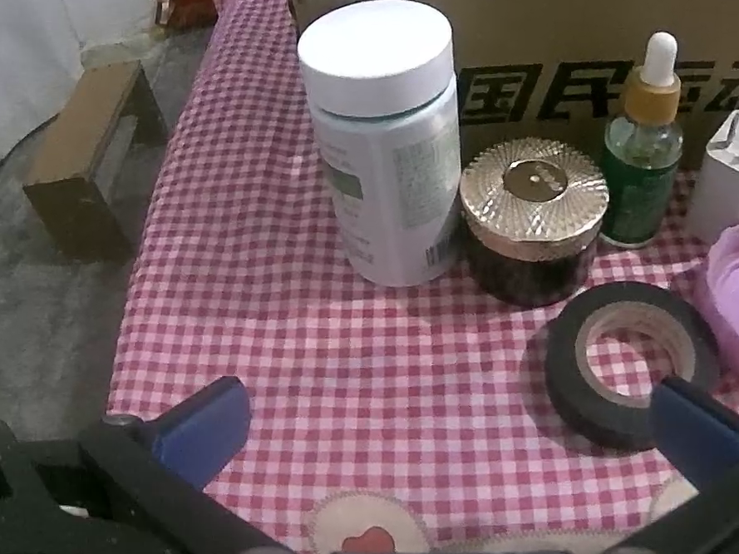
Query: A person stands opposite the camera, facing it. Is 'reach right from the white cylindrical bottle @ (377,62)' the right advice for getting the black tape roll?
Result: no
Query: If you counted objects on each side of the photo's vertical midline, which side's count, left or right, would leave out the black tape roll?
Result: left
